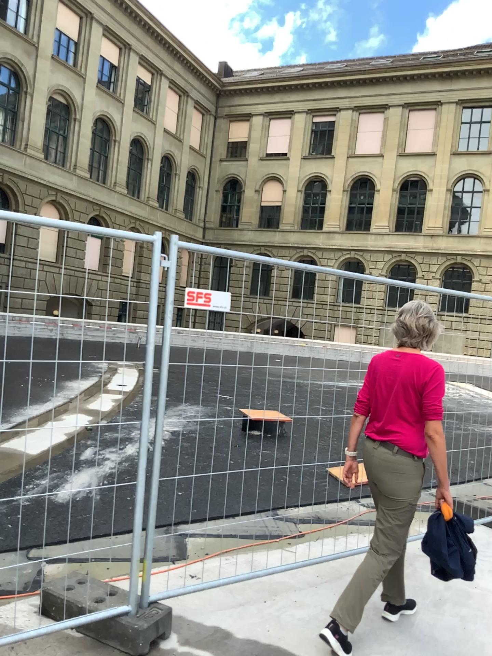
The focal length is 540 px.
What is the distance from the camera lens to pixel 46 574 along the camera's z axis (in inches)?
114

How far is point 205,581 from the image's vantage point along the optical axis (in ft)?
10.4

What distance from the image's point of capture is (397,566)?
2.84 metres

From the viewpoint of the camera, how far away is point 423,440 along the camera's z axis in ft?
8.88

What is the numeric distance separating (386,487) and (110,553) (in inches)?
73.3

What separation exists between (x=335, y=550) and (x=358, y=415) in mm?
1312

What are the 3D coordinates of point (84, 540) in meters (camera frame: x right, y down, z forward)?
(-1.06, 1.40, 3.54)

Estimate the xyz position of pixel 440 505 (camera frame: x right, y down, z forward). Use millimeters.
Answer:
(962, 888, 2695)

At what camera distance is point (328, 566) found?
352cm

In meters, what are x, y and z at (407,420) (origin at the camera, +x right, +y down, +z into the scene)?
(0.82, 0.48, 2.76)

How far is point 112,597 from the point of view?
2758mm

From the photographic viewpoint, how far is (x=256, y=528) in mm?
4164

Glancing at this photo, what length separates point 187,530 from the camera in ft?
12.9

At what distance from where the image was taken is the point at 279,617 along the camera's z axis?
293 centimetres
